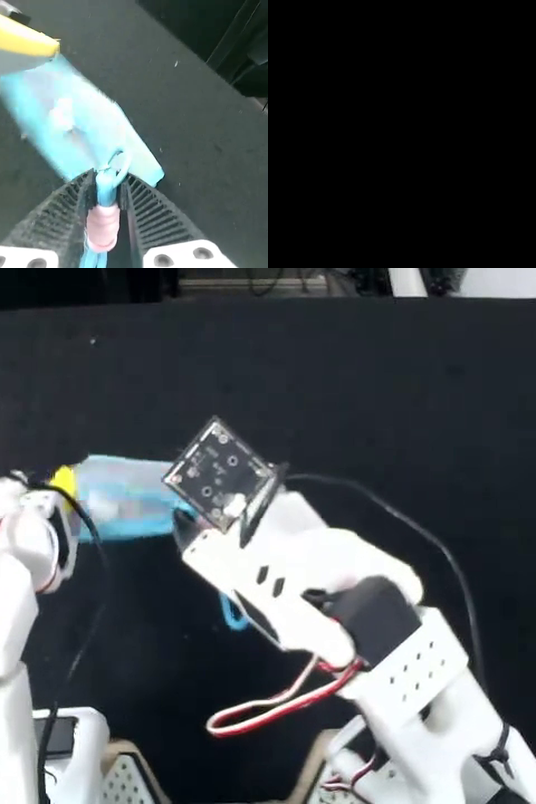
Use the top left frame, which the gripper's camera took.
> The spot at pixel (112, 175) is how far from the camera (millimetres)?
Estimated at 129 mm.
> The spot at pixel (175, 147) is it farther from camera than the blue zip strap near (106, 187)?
Yes
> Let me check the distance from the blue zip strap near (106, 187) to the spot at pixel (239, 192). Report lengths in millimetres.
About 285 mm, straight-line.
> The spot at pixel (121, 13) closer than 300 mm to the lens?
No
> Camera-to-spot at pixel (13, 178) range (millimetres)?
Depth: 287 mm.
